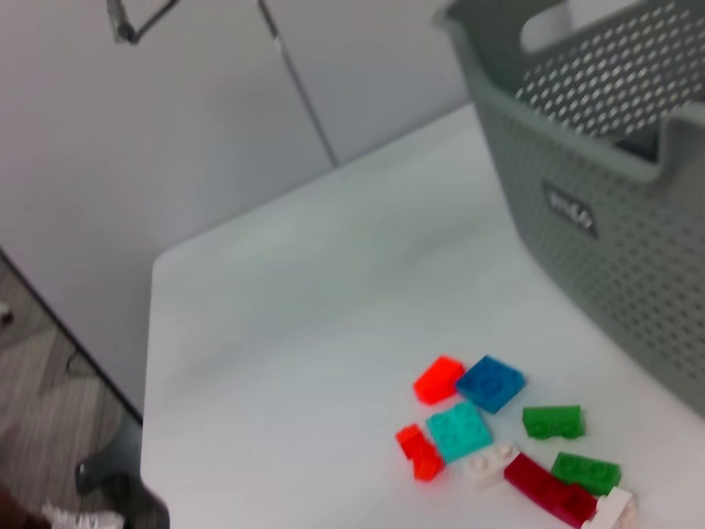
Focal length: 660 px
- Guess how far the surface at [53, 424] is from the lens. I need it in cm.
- 193.5 centimeters
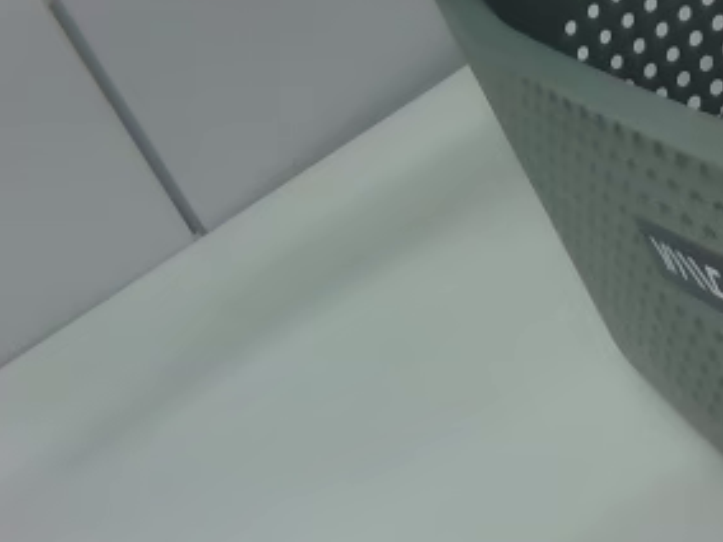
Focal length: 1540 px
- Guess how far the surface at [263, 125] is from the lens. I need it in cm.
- 82.3 centimeters
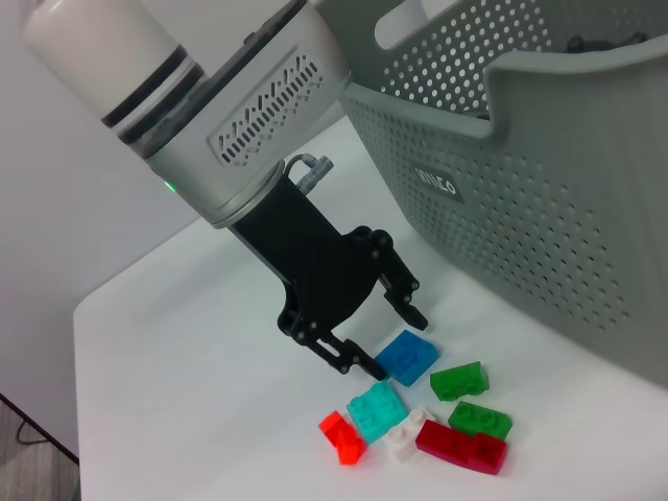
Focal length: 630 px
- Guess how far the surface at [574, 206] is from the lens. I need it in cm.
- 26.5 centimeters
